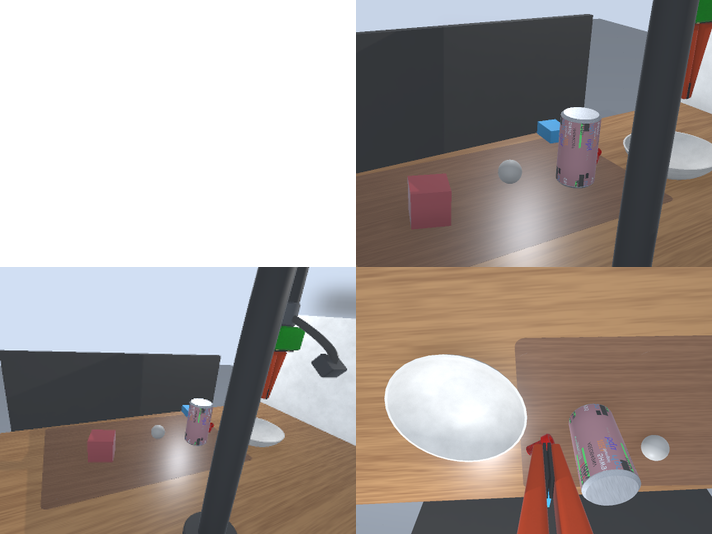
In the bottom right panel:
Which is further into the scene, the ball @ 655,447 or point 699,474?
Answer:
Point 699,474
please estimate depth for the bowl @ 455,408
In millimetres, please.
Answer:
343 mm
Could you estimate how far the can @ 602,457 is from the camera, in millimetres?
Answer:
266 mm
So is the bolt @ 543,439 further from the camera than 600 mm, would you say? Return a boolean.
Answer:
False
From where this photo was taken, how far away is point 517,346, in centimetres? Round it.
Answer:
29 cm
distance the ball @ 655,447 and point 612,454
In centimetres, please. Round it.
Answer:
13 cm
